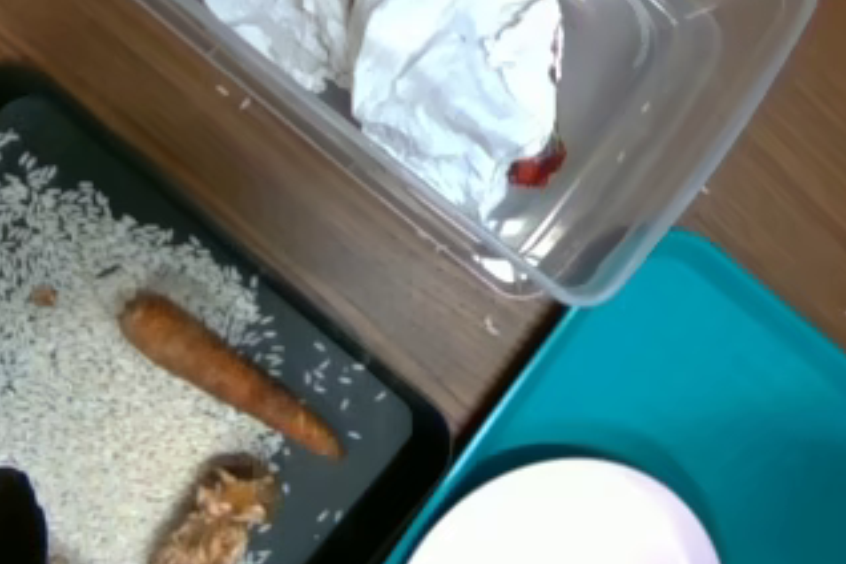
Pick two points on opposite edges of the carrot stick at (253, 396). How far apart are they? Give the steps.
Actual size ≈ 12.2 cm
Endpoints: (125, 305), (337, 456)
Size in the image = sqrt((337 - 125)^2 + (456 - 305)^2) = 260 px
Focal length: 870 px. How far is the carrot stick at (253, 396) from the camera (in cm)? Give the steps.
Distance from the camera = focal length * actual size / size in the image = 870 * 12.2 / 260 = 40.8 cm
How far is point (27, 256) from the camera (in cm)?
39.0
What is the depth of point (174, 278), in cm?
40.6
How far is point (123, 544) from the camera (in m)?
0.40
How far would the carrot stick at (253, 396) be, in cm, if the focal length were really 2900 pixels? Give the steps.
Distance from the camera = focal length * actual size / size in the image = 2900 * 12.2 / 260 = 136.1 cm
